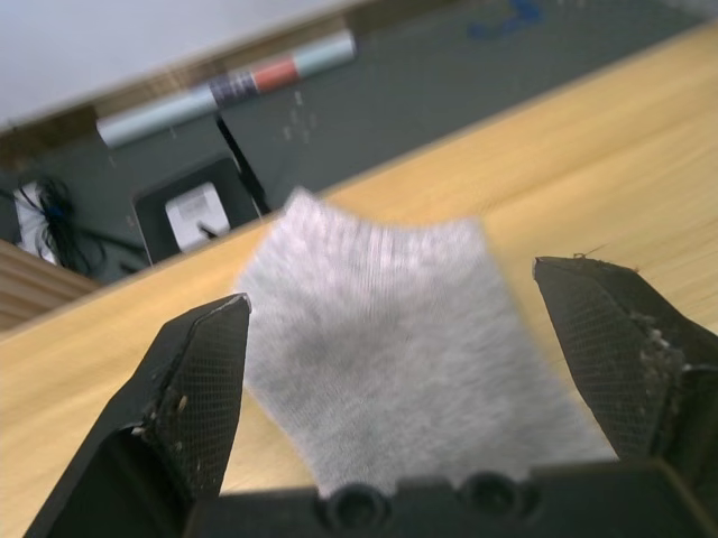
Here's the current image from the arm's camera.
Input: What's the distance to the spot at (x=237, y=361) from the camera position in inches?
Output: 3.9
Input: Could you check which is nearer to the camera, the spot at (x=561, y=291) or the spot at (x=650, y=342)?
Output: spot at (x=650, y=342)
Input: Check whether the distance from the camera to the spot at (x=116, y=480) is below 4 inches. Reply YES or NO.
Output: YES
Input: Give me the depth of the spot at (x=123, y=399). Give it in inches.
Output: 2.6
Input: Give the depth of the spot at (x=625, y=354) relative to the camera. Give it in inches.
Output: 2.8
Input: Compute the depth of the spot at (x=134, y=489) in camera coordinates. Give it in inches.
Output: 2.5
